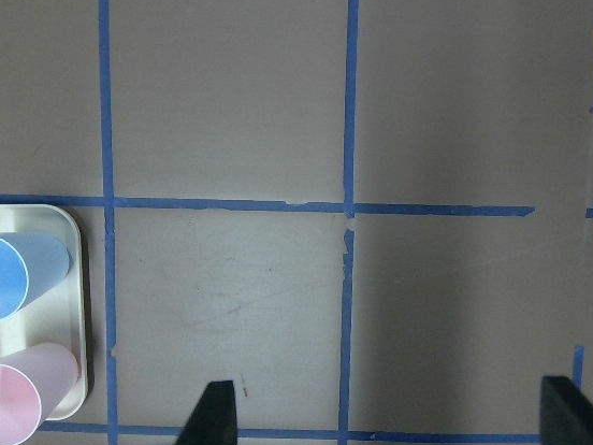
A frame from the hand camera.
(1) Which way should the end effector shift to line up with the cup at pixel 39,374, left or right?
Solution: left
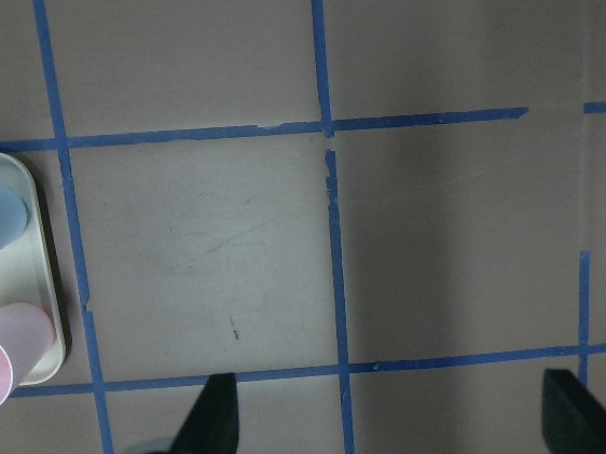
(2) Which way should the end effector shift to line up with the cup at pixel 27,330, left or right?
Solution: left
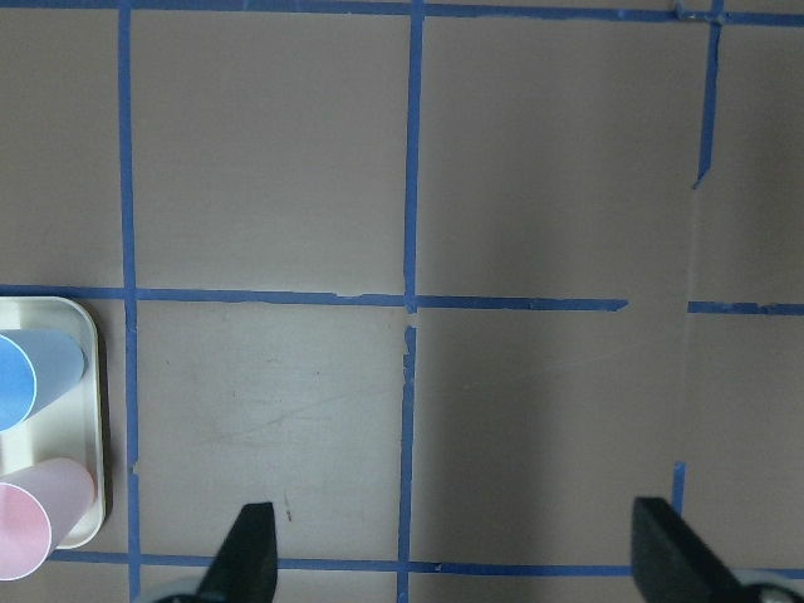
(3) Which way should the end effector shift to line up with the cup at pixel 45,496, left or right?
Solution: left
